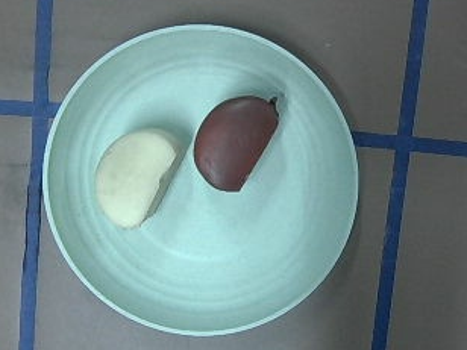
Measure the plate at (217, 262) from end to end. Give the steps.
Real size ≈ 19.9 cm
Endpoints: (43, 179), (357, 179)
Size in the image = 357 − 43 = 314 px
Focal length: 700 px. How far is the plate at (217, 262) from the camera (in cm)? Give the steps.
Distance = focal length × real size ÷ size in the image = 700 × 19.9 ÷ 314 = 44.4 cm
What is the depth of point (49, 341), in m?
0.484
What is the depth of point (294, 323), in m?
0.485
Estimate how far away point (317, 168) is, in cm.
46.5
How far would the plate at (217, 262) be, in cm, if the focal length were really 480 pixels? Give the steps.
Distance = focal length × real size ÷ size in the image = 480 × 19.9 ÷ 314 = 30.4 cm
